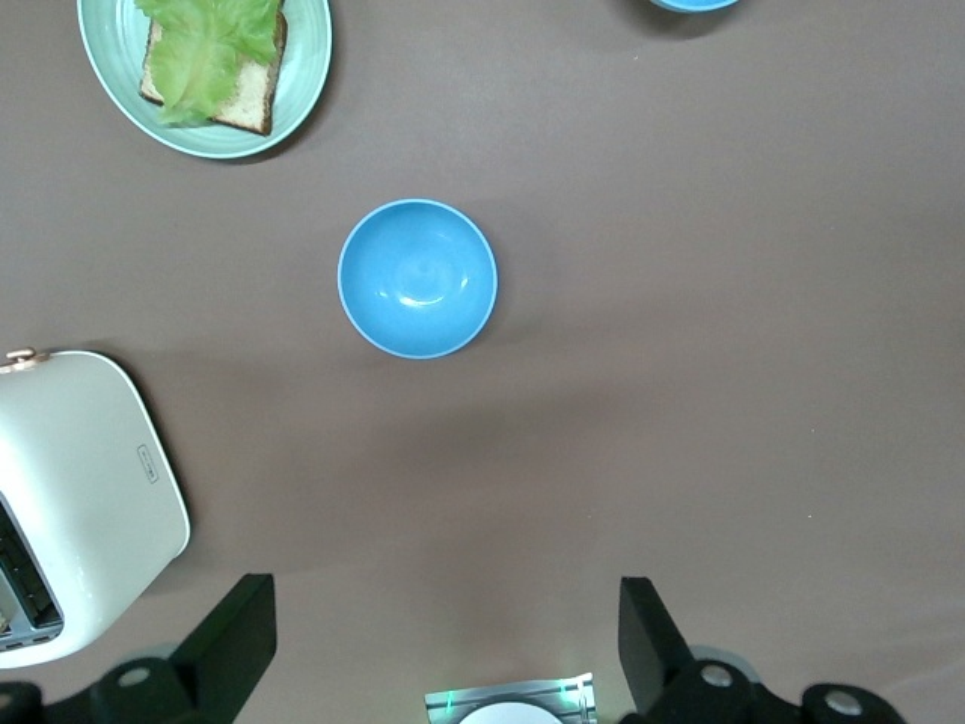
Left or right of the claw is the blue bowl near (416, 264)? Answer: Left
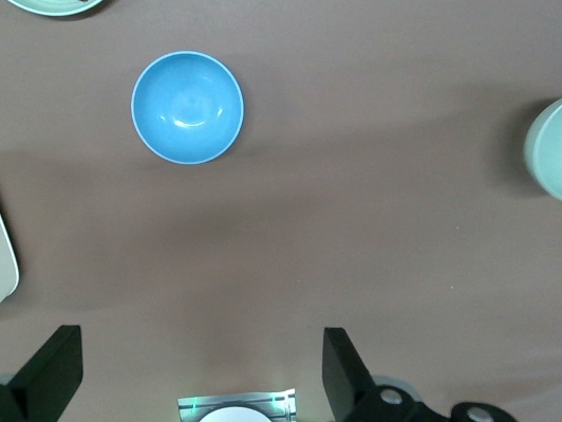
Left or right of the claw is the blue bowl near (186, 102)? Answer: Left
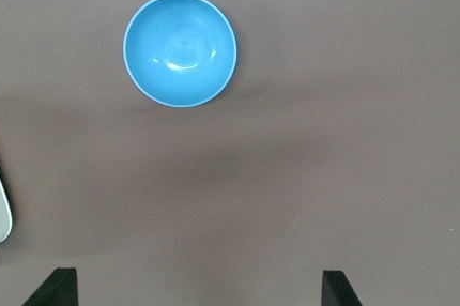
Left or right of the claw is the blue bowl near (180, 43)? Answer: Left
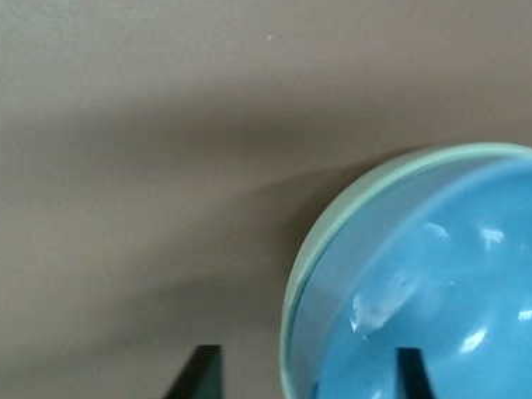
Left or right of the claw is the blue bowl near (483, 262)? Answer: Right
